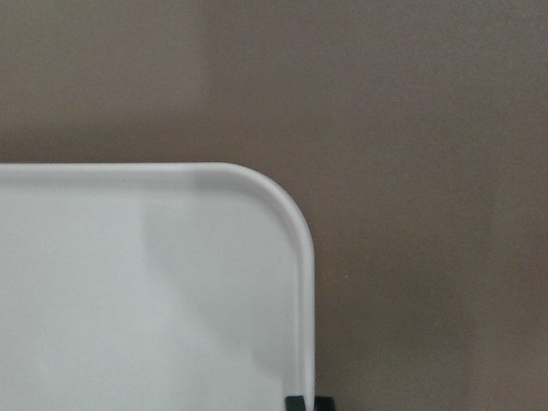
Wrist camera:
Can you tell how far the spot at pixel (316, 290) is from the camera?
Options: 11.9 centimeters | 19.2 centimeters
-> 19.2 centimeters
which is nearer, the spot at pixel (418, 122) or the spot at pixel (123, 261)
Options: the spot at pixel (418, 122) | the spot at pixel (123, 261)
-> the spot at pixel (418, 122)
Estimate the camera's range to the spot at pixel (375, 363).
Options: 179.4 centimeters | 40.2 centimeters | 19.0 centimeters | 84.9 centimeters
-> 19.0 centimeters
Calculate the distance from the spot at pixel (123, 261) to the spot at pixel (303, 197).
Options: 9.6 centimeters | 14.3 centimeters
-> 9.6 centimeters
